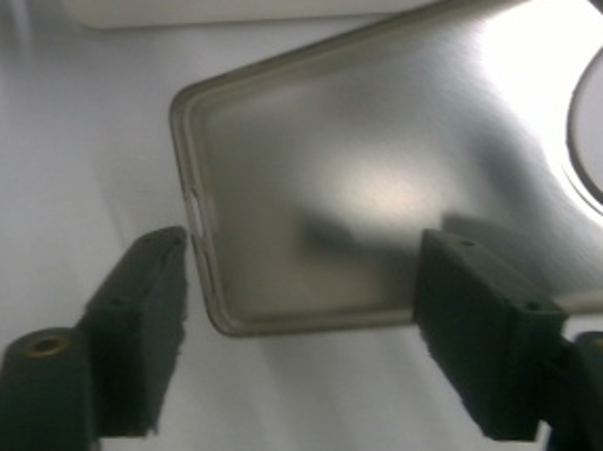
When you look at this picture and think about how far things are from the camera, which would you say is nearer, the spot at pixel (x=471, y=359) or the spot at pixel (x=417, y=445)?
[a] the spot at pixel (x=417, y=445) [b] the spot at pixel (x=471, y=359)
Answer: b
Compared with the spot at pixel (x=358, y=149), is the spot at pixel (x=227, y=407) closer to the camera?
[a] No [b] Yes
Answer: a
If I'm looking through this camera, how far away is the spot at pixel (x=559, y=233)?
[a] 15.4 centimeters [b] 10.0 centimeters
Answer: b
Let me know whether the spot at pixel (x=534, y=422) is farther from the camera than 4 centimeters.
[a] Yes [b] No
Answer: a
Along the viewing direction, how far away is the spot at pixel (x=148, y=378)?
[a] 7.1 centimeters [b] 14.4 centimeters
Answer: a
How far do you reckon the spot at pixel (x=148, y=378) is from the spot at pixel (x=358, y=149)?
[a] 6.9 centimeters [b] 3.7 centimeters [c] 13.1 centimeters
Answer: a
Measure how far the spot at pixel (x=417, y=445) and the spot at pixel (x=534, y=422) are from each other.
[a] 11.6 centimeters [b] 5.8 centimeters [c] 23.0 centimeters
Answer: a
